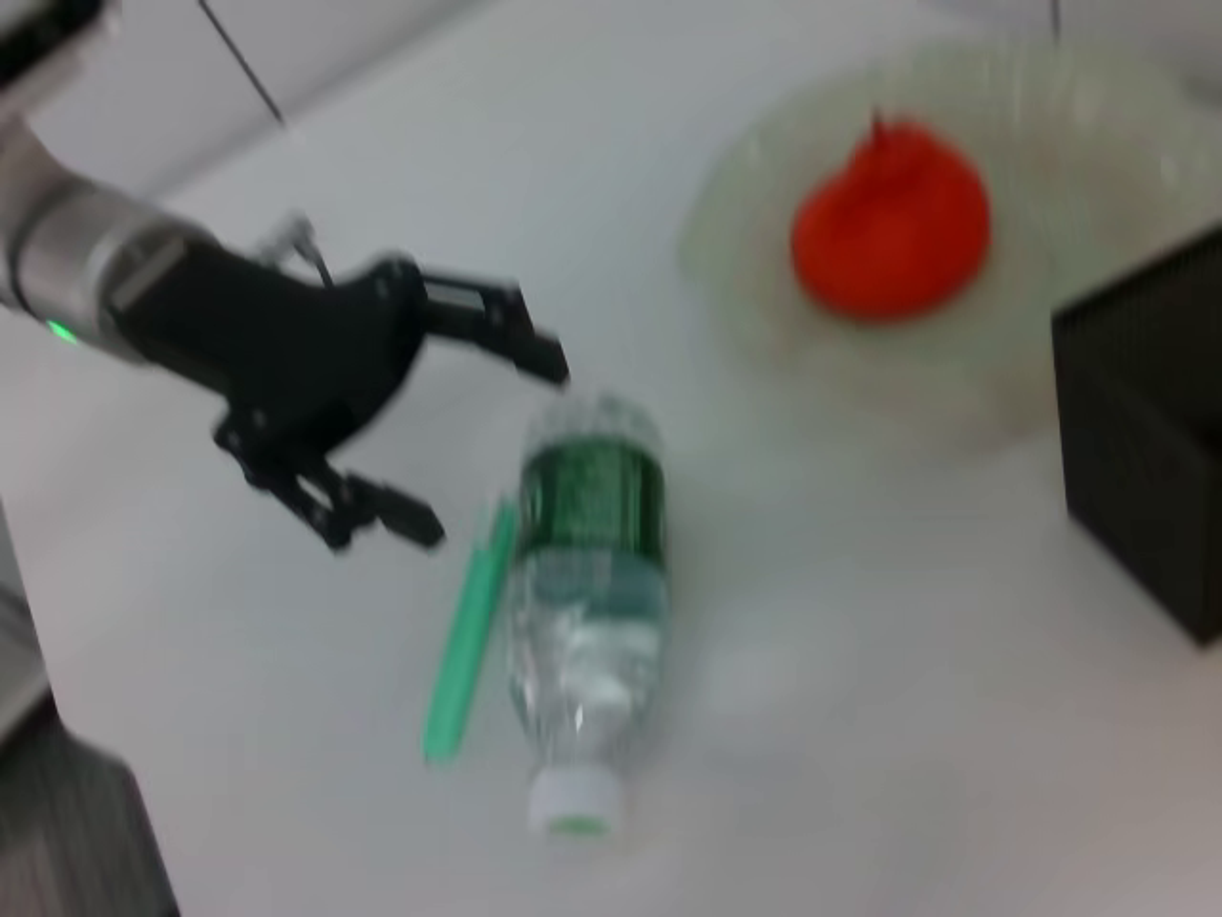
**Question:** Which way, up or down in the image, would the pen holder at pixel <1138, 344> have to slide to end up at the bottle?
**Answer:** down

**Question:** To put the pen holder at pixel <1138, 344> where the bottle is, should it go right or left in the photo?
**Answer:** left

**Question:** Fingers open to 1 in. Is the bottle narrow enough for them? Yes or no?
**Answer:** No

